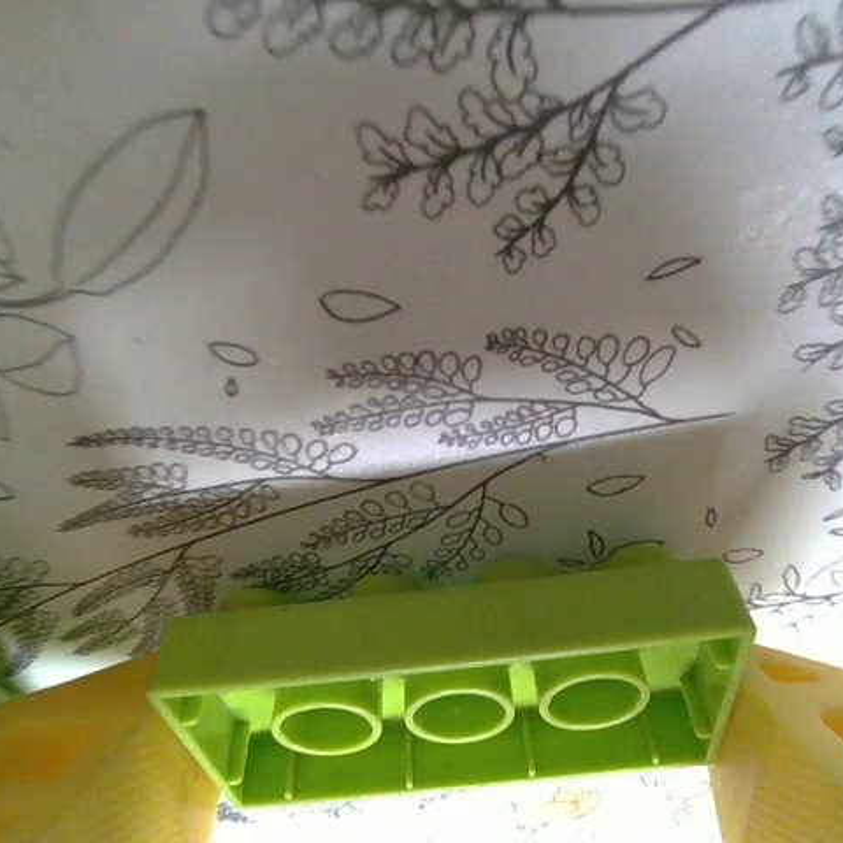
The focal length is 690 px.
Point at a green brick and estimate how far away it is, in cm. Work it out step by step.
Location: (461, 677)
Opposite edges: (160, 714), (749, 655)
Apparent size = √((749 - 160)² + (714 - 655)²) = 592 px
Physical size ≈ 6.4 cm
Distance from the camera = focal length × physical size / apparent size = 690 × 6.4 / 592 = 7.5 cm
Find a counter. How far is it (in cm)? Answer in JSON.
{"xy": [406, 264], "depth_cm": 6.1}
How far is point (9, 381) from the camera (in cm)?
6.6
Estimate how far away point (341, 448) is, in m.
0.074
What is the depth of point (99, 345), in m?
0.064
